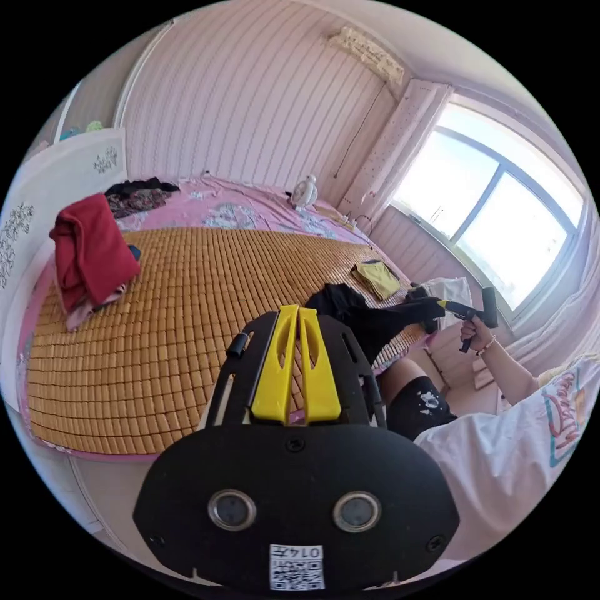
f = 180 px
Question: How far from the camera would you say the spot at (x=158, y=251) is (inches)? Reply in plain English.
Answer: 22 inches.

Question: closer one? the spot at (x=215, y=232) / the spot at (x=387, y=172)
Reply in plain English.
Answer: The spot at (x=215, y=232) is in front.

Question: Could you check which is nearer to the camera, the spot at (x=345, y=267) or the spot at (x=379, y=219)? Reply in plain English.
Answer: Looks like the spot at (x=345, y=267).

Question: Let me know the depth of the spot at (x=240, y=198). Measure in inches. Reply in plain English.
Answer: That's 47 inches.

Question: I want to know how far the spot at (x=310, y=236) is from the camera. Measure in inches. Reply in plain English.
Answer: The depth is 44 inches.

